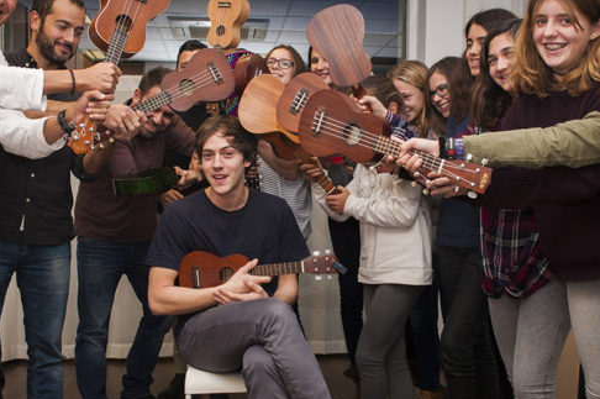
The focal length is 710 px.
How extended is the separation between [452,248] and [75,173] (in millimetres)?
1489

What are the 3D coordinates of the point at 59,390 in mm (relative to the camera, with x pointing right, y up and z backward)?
(-908, -724, -2672)

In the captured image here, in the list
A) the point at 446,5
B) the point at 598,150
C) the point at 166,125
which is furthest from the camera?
the point at 446,5

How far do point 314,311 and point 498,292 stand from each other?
241 cm

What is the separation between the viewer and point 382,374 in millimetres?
2606

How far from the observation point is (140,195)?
3.03 m

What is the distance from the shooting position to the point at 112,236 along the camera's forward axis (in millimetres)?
2934

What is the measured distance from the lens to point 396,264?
2.58 meters

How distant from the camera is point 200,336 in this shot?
7.49ft

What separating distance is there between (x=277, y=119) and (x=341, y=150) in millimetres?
353

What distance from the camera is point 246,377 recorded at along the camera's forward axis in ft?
7.08

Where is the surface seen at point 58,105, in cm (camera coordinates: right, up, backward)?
(-89, 34, -267)

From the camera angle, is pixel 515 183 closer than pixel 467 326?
Yes

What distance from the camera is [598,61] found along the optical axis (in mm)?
1906

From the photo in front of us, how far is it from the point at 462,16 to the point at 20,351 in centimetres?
330

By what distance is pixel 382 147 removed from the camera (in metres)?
2.05

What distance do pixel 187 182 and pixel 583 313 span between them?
5.69ft

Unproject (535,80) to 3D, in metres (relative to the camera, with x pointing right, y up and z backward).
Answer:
(0.66, 0.33, -2.00)

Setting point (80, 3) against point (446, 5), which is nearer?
point (80, 3)

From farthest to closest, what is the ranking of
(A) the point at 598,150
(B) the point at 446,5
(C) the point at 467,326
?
(B) the point at 446,5
(C) the point at 467,326
(A) the point at 598,150

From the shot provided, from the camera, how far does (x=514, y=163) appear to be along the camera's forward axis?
1.83m

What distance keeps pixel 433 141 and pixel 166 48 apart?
296 centimetres

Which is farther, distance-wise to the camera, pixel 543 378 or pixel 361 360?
pixel 361 360
